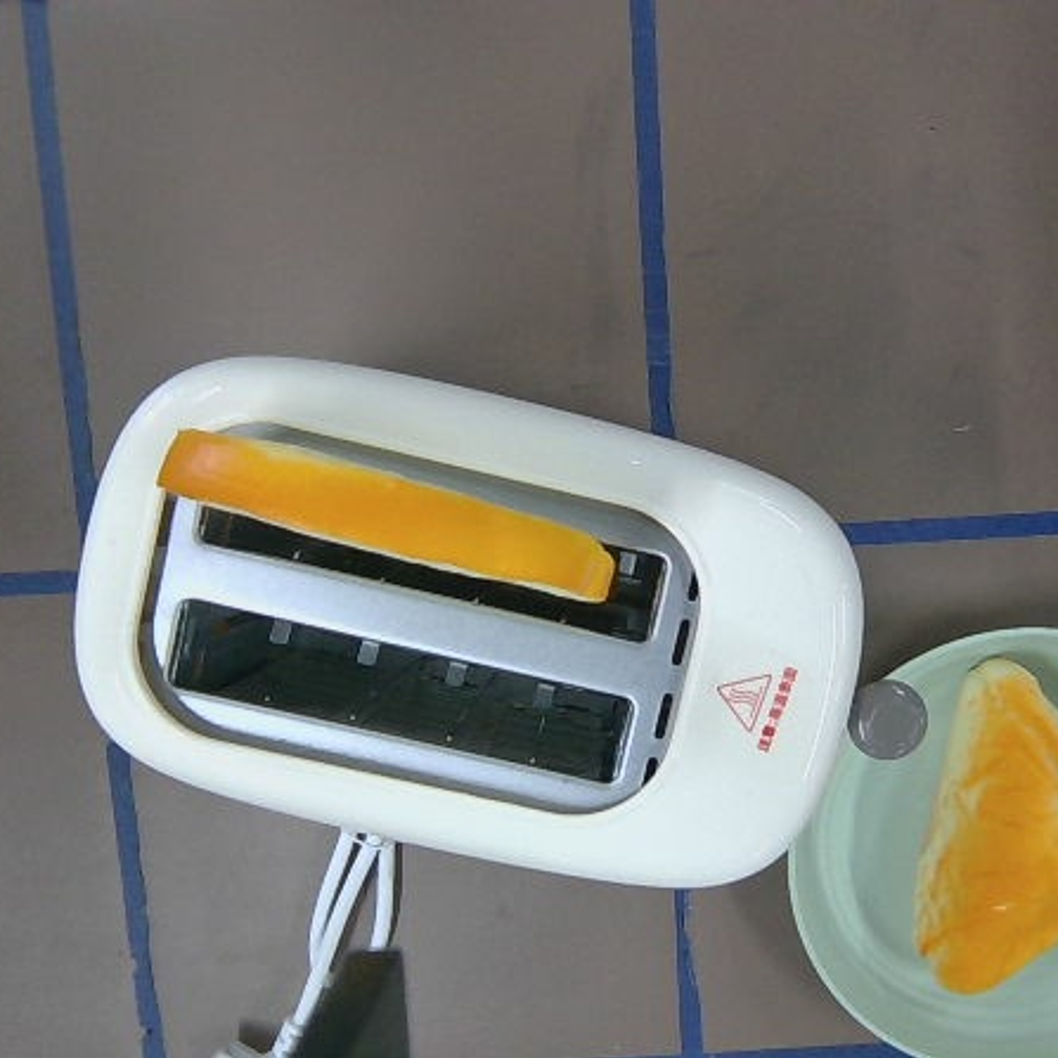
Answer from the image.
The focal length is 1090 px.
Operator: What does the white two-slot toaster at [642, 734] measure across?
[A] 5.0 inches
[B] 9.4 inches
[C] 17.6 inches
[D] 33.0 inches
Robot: [A]
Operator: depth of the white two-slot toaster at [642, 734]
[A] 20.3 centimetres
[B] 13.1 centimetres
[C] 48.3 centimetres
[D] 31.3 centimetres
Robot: [D]
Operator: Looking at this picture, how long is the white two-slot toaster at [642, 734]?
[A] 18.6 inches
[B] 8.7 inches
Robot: [B]
